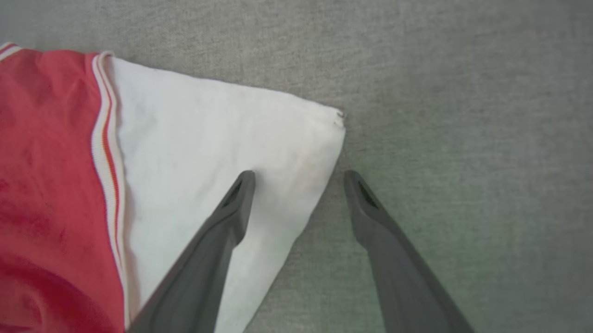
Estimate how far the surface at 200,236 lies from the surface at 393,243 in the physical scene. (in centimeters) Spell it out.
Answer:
six centimetres
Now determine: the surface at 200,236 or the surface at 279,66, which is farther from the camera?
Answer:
the surface at 279,66
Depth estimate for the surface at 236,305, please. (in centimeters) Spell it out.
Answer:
thirteen centimetres
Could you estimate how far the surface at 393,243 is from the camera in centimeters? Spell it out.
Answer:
seven centimetres
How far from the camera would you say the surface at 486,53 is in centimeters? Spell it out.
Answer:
ten centimetres
